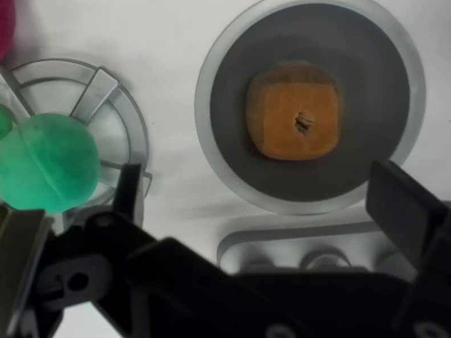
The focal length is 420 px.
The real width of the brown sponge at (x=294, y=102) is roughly 2.7 inches.
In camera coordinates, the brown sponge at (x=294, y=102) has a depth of 11.8 inches.
